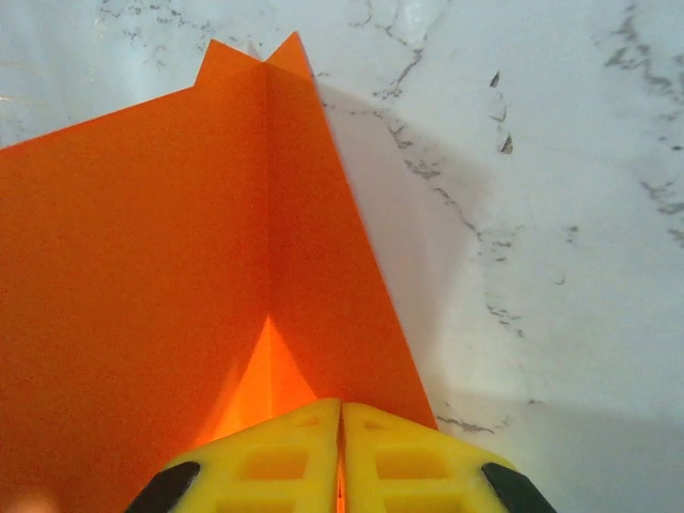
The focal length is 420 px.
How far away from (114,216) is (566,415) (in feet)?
0.266

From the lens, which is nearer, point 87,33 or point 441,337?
point 441,337

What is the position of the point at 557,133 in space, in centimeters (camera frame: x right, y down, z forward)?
(3.1, -1.8, 6.1)

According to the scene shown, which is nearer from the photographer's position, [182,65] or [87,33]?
[182,65]

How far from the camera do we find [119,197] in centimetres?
7.2

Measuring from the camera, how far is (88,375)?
72 mm

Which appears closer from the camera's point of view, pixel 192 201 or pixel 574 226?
pixel 574 226

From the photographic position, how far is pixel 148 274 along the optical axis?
0.077 meters

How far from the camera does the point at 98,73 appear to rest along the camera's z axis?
0.470ft

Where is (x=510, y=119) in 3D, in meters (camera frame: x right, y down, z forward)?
(0.026, -0.022, 0.065)

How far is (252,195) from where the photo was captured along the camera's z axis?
0.306 ft

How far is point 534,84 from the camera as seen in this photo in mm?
62

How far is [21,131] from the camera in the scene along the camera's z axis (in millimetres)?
197

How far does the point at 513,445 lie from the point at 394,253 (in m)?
0.039

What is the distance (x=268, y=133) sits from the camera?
0.094m

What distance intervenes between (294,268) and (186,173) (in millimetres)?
31

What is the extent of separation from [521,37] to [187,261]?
69 millimetres
